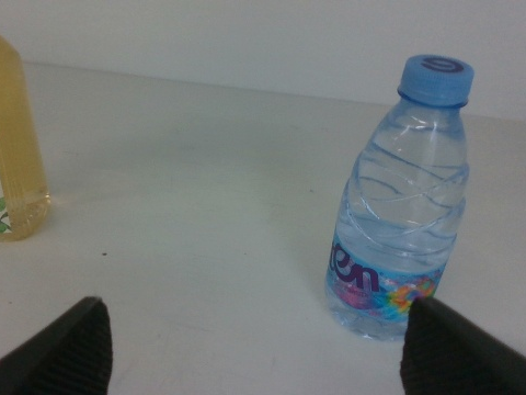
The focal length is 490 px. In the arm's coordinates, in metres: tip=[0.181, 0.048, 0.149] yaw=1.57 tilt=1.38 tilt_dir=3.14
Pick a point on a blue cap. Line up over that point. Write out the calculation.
Blue cap: pixel (437, 76)
Spot straight below the gripper: below the picture
Gap right in the picture ≈ 0.077 m
Gap up in the picture ≈ 0.121 m
Picture right, in the arm's axes = (cos(yaw), sin(yaw)) = (cos(1.57), sin(1.57)) = (0.001, 1.000)
Picture up, in the arm's axes = (-sin(yaw), cos(yaw)) = (-1.000, 0.001)
Move = gap right × picture right + gap up × picture up = 0.077 × (0.001, 1.000) + 0.121 × (-1.000, 0.001) = (-0.121, 0.077) m
Target = tip + move = (0.181, 0.048) + (-0.121, 0.077) = (0.060, 0.125) m
Distance to move = √((-0.121)² + 0.077²) = 0.143 m
Lined up to begin with (within 0.02 m)? 0.143 ≥ 0.02, so no
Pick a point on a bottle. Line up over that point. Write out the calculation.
Bottle: pixel (403, 202)
Spot straight below the gripper: below the picture
Gap right in the picture ≈ 0.076 m
Gap up in the picture ≈ 0.120 m
Picture right, in the arm's axes = (cos(yaw), sin(yaw)) = (cos(1.57), sin(1.57)) = (0.001, 1.000)
Picture up, in the arm's axes = (-sin(yaw), cos(yaw)) = (-1.000, 0.001)
Move = gap right × picture right + gap up × picture up = 0.076 × (0.001, 1.000) + 0.120 × (-1.000, 0.001) = (-0.120, 0.076) m
Target = tip + move = (0.181, 0.048) + (-0.120, 0.076) = (0.061, 0.124) m
Distance to move = √((-0.120)² + 0.076²) = 0.142 m
Lined up to begin with (within 0.02 m)? 0.142 ≥ 0.02, so no
